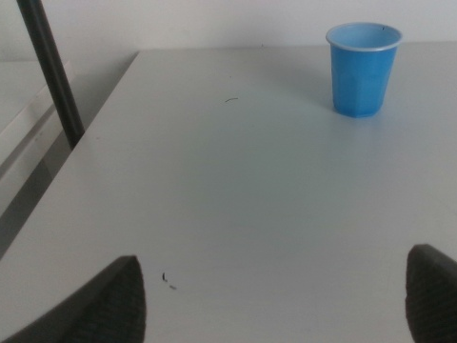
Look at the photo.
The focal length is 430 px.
jaw alignment to the dark pole near (x=50, y=70) (centimetres) = 20.6 to the left / 0.7 up
depth reading for the dark pole near (x=50, y=70) (centimetres) = 41.1
